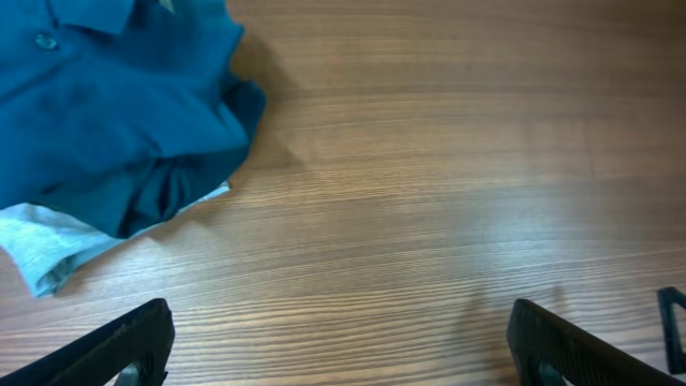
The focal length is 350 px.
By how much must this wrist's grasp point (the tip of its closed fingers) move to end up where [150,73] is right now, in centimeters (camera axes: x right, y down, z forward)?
(-17.1, -14.1, 21.3)

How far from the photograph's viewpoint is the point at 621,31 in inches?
24.17

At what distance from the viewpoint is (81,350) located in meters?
0.07

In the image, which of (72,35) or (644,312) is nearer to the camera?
(72,35)

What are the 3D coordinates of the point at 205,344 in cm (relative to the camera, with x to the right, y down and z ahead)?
(-16.5, 18.0, 41.2)

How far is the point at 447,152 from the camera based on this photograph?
0.51m

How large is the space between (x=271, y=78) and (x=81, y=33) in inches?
9.70

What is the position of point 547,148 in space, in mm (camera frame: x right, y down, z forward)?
(318, -71, 541)

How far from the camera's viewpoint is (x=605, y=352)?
0.07m

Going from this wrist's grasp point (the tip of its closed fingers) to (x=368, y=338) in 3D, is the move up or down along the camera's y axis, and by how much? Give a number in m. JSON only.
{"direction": "down", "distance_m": 0.150}

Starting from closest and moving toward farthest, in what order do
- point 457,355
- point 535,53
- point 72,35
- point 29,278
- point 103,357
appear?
1. point 103,357
2. point 72,35
3. point 29,278
4. point 457,355
5. point 535,53

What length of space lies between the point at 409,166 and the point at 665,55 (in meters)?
0.54

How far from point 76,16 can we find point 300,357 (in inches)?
15.94

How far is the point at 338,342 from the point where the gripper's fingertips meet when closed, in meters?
0.37

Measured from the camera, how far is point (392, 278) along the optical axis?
463mm

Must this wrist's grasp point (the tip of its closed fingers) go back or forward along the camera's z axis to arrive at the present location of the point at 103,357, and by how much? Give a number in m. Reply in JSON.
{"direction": "back", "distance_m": 0.026}

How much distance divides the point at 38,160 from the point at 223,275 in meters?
0.22

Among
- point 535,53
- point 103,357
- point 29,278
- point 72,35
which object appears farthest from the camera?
point 535,53

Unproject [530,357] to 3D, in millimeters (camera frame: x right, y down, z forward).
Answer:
(47, 41, 86)

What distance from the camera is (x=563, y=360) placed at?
0.240 feet

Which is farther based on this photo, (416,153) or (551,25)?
(551,25)

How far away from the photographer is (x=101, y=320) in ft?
1.31

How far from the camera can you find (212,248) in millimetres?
436

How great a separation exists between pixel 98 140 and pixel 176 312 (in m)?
0.22

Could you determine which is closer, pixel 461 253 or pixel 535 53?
pixel 461 253

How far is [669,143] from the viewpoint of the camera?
580mm

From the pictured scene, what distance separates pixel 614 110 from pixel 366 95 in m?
0.43
